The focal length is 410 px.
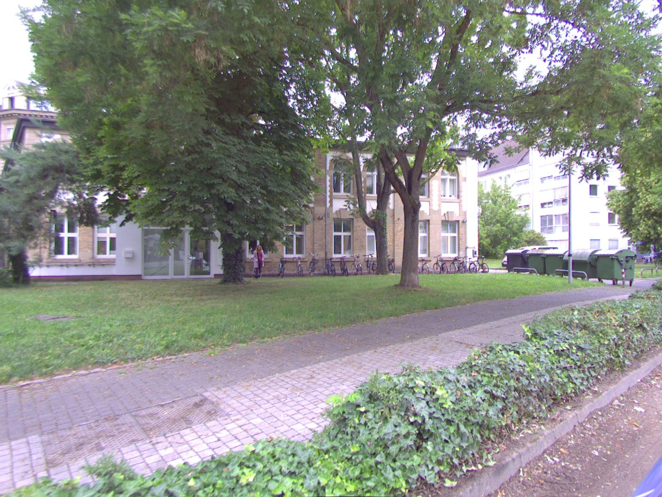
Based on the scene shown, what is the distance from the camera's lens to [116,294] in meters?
12.8

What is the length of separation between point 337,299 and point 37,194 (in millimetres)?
11559

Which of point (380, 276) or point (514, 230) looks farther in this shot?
point (514, 230)

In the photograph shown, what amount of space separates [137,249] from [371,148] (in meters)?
18.8

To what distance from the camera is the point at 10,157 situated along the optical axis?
49.4 feet

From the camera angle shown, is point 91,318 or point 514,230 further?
point 514,230

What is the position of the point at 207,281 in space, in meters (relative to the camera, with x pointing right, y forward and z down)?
(-5.21, 17.77, 1.35)

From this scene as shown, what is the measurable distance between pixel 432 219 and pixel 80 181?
61.4 ft

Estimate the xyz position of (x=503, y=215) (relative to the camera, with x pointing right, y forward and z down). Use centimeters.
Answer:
(1688, 3931, -315)

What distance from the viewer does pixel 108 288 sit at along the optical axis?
14920 mm

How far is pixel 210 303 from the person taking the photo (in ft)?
32.7

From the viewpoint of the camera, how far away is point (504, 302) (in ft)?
31.4

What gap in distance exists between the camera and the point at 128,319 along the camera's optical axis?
745 centimetres

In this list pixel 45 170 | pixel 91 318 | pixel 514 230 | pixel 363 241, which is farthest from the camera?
pixel 514 230

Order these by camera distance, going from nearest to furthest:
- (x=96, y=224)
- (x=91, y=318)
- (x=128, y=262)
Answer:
(x=91, y=318)
(x=96, y=224)
(x=128, y=262)

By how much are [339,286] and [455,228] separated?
15.9 metres

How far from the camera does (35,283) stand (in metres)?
17.3

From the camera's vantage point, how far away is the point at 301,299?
10524 mm

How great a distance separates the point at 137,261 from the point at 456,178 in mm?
19249

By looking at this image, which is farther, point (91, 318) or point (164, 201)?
point (164, 201)

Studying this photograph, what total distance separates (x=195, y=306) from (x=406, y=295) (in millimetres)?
5146

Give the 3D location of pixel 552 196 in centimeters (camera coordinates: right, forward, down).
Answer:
(2722, 4899, -610)

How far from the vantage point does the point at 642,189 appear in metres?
29.9
